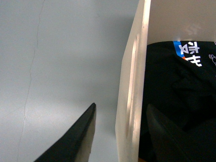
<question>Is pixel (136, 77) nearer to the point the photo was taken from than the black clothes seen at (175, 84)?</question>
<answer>yes</answer>
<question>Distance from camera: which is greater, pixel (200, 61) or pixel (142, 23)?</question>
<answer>pixel (200, 61)</answer>
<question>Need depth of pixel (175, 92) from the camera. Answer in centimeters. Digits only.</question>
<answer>25</answer>
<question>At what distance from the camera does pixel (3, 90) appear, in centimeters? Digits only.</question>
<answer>28</answer>
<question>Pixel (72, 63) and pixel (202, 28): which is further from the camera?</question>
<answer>pixel (72, 63)</answer>
